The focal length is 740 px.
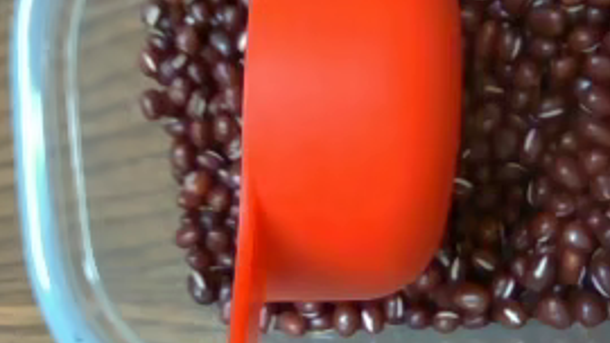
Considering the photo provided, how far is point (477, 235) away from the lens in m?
0.157

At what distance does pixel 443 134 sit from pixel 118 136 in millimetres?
151

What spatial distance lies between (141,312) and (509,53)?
5.24 inches

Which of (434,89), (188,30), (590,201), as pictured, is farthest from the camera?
(188,30)

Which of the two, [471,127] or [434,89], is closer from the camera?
[434,89]

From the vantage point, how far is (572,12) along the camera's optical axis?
156 millimetres

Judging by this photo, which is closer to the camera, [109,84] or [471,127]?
[471,127]

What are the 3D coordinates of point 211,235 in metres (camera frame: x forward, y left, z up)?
(0.174, 0.022, -0.015)

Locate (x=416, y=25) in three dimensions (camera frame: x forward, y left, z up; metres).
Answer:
(0.102, -0.015, 0.020)

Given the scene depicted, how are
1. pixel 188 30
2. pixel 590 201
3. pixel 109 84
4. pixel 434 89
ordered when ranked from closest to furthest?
pixel 434 89 → pixel 590 201 → pixel 188 30 → pixel 109 84

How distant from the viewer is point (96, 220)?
23.3 centimetres

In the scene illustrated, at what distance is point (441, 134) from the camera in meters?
0.103

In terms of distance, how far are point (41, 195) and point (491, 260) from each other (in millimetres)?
93

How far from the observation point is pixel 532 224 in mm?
154

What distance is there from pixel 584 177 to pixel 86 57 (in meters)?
0.159

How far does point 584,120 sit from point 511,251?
3.1 centimetres

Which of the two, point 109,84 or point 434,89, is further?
point 109,84

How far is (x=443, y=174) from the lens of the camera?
0.344 feet

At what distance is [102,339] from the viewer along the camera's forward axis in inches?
5.52

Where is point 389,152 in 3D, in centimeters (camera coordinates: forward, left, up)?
(9.9, -1.1, 0.2)

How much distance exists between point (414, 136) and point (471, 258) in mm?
63

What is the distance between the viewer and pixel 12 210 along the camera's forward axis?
0.249m

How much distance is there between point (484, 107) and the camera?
164 millimetres
